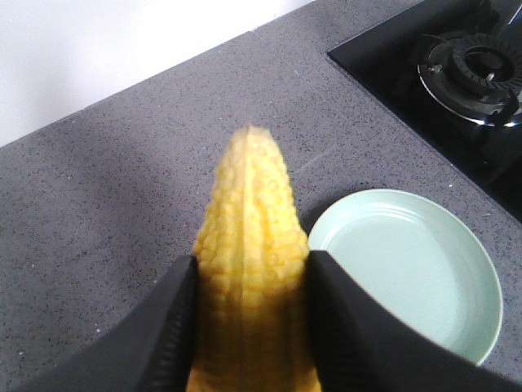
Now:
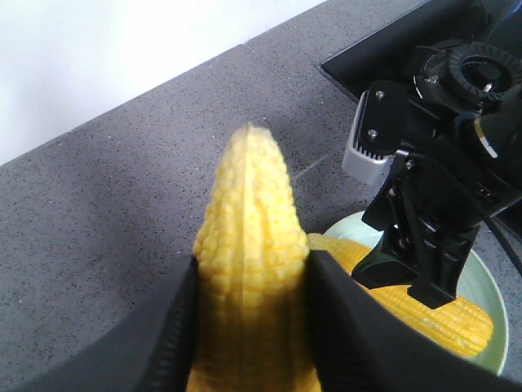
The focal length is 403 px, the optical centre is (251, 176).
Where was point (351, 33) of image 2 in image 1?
[358, 23]
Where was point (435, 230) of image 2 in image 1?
moved
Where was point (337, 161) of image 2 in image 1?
[340, 144]
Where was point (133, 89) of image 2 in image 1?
[144, 71]
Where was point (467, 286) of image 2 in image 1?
[463, 264]
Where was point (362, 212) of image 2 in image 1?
[363, 192]
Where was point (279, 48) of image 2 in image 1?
[286, 36]
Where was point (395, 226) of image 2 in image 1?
moved
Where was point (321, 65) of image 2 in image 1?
[327, 53]
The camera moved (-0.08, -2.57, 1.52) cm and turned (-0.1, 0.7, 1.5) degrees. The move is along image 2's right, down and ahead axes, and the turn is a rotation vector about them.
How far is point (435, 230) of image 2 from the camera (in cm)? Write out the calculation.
Match in image 1: it moved, so can't triangulate
Depth ≈ 27.5 cm
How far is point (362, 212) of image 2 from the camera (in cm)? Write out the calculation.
Match in image 1: (363, 192)
Lens distortion: small
Corrected for the turn = (363, 192) rotated by (0.1, -0.7, -1.5) degrees = (358, 188)
Disparity in y = 188 − 212 = -24 px
Pixels from centre = 188 − 176 = 12 px
Depth = (focal length × move down − pixels from centre × move ahead) / disparity = (403 × (-2.57) − 12 × 1.52) / (-24) = (-1035.71 − 18.24) / (-24) = -1053.95 / (-24) = 43.9 cm
